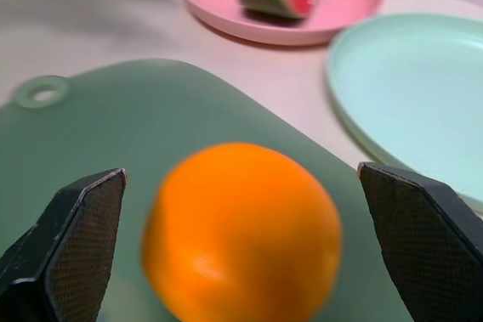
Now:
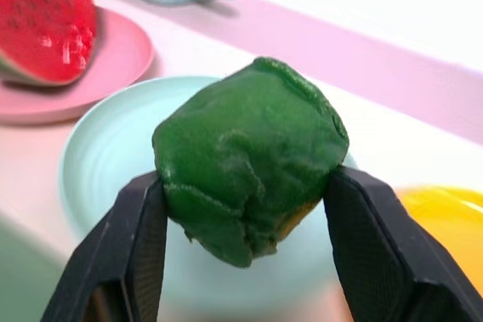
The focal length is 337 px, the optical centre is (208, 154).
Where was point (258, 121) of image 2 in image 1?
out of view
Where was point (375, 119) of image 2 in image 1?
out of view
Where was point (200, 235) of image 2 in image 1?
on the gripper
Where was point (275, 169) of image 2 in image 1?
moved
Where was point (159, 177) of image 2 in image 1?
on the gripper
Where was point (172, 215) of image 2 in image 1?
on the gripper
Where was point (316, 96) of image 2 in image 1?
out of view
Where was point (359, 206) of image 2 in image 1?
on the gripper
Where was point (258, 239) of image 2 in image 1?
on the gripper
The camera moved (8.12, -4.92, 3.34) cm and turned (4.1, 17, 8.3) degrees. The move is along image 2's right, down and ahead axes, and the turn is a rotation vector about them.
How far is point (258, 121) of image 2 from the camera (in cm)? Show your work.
In image 1: out of view, so can't triangulate
Depth by eye ≈ 8.5 cm
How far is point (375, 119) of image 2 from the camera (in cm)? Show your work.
In image 1: out of view, so can't triangulate
Depth by eye ≈ 33.9 cm
